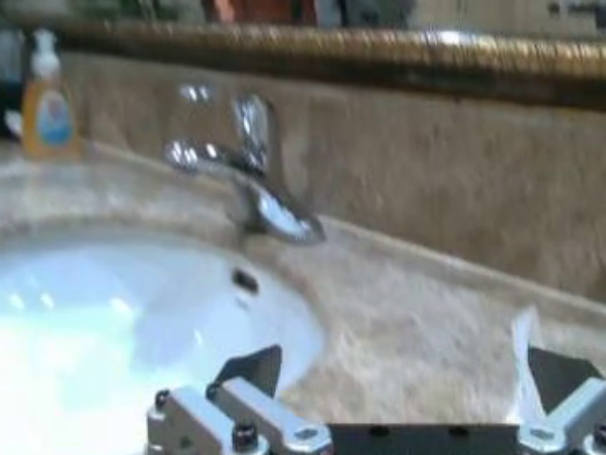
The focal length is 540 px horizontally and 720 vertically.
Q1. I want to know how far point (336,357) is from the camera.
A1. 15.7 inches.

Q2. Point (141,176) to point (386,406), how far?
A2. 24.0 inches.

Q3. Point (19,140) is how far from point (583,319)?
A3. 40.0 inches.

